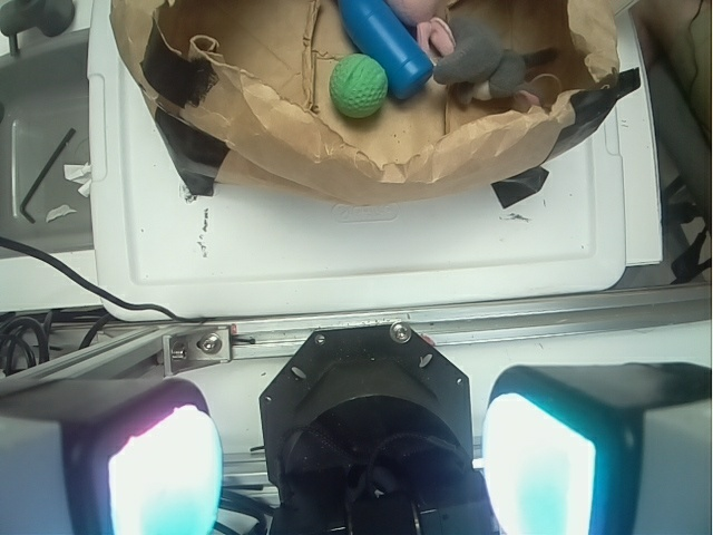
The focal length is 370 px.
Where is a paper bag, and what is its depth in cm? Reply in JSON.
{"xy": [238, 56], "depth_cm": 26.8}
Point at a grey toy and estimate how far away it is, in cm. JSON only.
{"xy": [484, 71], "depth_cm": 23.7}
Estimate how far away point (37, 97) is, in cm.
26.6
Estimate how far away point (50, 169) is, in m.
0.27
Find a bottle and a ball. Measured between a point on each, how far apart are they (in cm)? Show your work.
Bottle: pixel (372, 27), depth: about 24.7 cm
Ball: pixel (358, 83), depth: about 23.9 cm
Gap in the image plane: about 4.6 cm
Depth gap = 24.7 - 23.9 = 0.8 cm
Distance = sqrt(gap in the image plane^2 + depth gap^2) = sqrt(4.6^2 + 0.8^2) = 4.7 cm
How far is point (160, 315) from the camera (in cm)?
25.7
